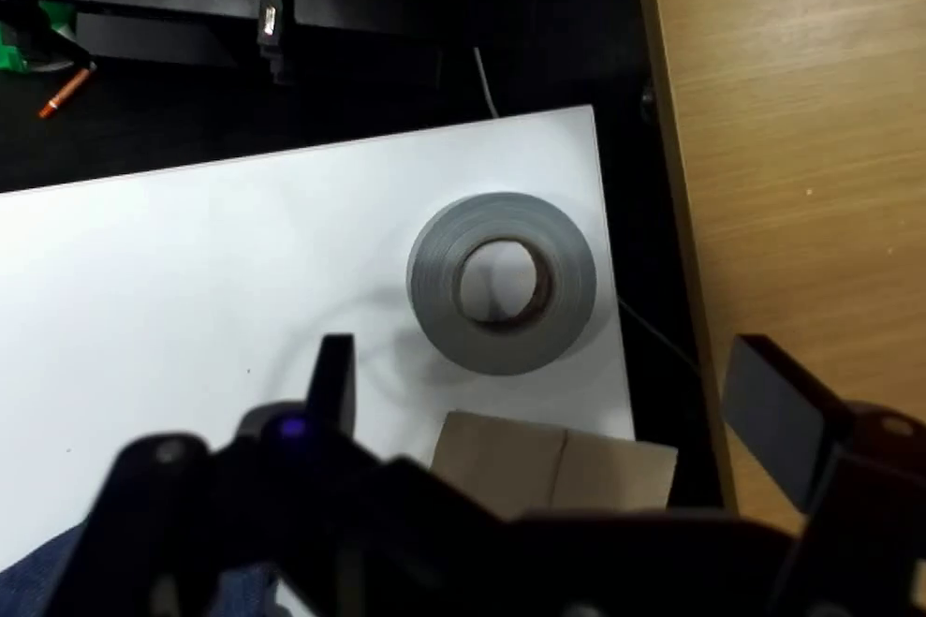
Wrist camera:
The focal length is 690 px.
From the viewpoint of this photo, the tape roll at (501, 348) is 56.6 cm away.
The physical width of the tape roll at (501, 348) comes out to 15.5 cm.
